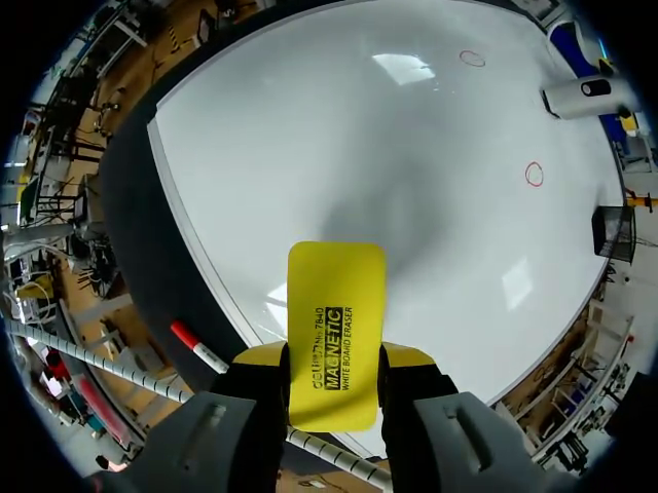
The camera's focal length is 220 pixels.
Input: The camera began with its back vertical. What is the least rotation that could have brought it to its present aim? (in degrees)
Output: 83°
